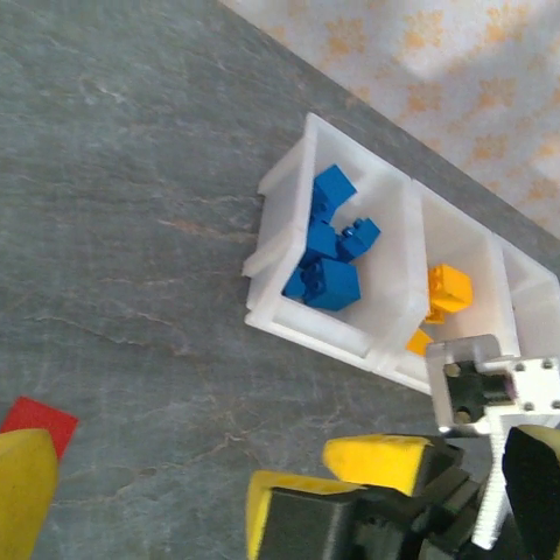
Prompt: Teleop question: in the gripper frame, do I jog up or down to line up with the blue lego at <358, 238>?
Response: down

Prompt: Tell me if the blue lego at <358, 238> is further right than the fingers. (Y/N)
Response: Y

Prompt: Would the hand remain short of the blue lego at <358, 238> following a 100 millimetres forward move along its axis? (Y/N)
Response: Y

